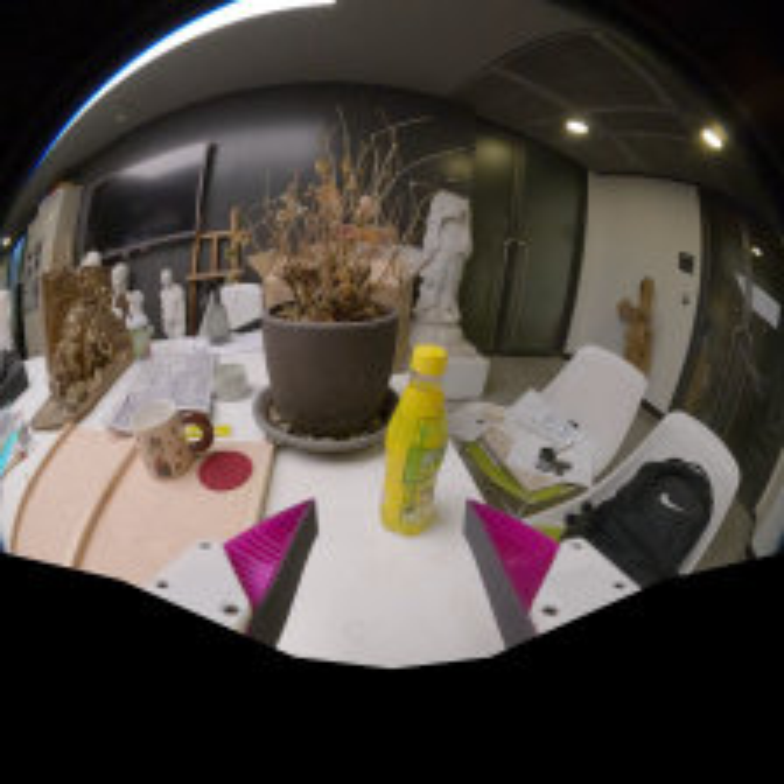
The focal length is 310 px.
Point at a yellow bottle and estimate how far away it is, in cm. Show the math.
Location: (418, 428)
Endpoints: (386, 439), (445, 442)
Apparent size = sqrt((445 - 386)**2 + (442 - 439)**2) = 59 px
Real size ~ 5.8 cm
Distance from the camera = focal length * real size / apparent size = 310 * 5.8 / 59 = 30.5 cm
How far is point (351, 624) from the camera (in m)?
0.230
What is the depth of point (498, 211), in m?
2.585
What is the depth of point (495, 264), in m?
2.842
